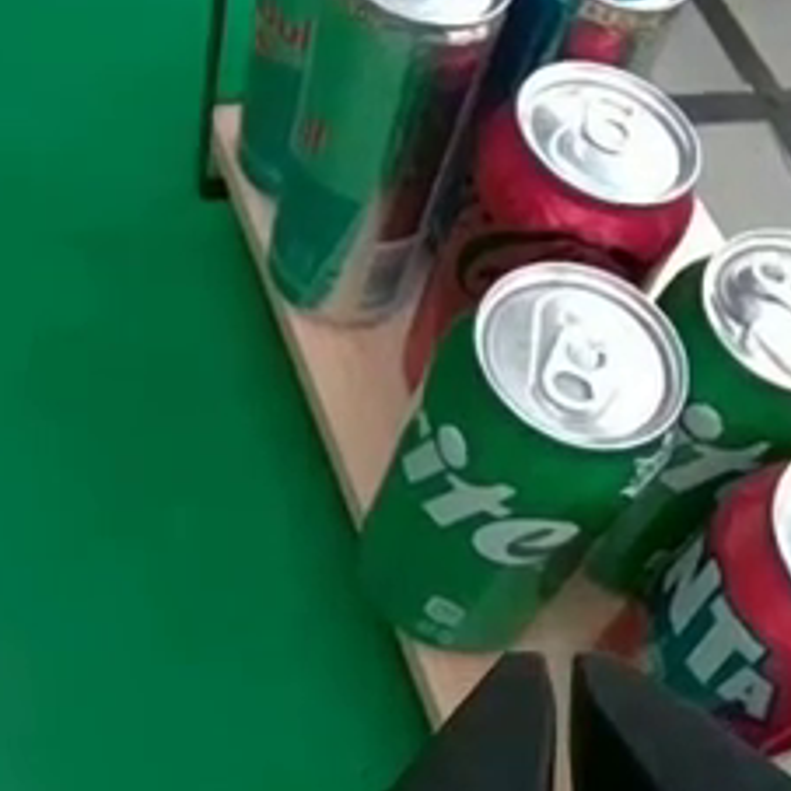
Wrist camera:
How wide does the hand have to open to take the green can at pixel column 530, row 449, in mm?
It's about 58 mm across.
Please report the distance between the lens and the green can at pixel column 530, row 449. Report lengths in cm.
26.6 cm, roughly.
